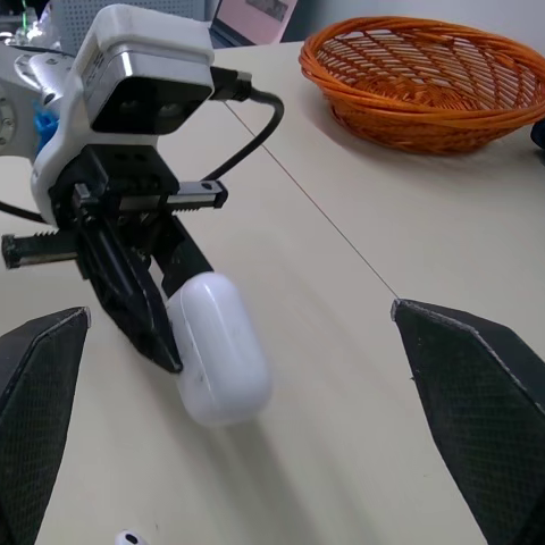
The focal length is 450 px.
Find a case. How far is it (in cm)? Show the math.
Pixel: (217, 345)
Opposite edges: (200, 274), (233, 424)
Span in pixels = sqrt((233 - 200)^2 + (424 - 274)^2) = 154 px
Physical span ≈ 5.4 cm
Depth = focal length * physical span / span in pixels = 450 * 5.4 / 154 = 15.8 cm
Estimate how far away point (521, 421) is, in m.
0.063
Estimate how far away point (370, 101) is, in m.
0.424
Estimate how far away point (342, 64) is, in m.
0.570
